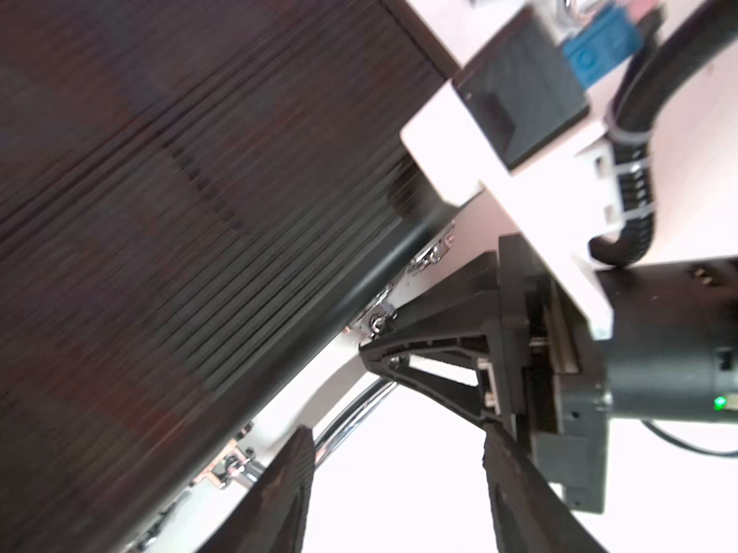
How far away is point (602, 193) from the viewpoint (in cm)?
9.0

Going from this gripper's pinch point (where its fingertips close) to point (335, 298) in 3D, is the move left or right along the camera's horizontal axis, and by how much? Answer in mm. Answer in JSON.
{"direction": "left", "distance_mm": 21}

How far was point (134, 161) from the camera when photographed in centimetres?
12.8

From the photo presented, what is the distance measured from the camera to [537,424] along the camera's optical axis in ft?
0.32

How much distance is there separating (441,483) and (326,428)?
7.8 centimetres

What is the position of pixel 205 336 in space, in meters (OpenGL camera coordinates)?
(-0.062, -0.022, -0.125)

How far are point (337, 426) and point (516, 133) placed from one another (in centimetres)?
16.9

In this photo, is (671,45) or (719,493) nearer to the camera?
(671,45)

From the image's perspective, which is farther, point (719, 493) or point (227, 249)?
point (719, 493)

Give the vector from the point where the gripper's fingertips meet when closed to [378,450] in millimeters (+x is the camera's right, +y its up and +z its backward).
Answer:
(-2, -49, -93)

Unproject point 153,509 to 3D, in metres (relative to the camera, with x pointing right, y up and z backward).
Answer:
(-0.080, -0.082, -0.124)

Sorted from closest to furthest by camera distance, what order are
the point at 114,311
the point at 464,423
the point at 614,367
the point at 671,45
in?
the point at 671,45 → the point at 614,367 → the point at 114,311 → the point at 464,423

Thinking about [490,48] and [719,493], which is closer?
[490,48]

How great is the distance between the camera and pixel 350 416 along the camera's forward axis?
186 mm

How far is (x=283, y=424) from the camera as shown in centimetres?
18.4

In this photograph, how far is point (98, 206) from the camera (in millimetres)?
126

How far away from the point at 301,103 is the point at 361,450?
0.579 ft

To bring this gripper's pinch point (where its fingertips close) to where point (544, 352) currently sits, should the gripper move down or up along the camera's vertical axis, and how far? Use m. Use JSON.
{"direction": "up", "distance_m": 0.023}

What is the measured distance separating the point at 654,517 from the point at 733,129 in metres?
0.27

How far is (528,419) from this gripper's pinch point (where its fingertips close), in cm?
5.1

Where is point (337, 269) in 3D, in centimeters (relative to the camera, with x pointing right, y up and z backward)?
(-1.2, 0.3, -12.9)

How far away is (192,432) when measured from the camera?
0.12 m

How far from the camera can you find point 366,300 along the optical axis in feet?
0.43

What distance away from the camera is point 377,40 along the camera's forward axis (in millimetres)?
133

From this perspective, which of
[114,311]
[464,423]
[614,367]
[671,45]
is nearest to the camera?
[671,45]

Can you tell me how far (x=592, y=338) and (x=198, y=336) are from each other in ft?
0.45

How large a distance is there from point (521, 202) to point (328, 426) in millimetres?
159
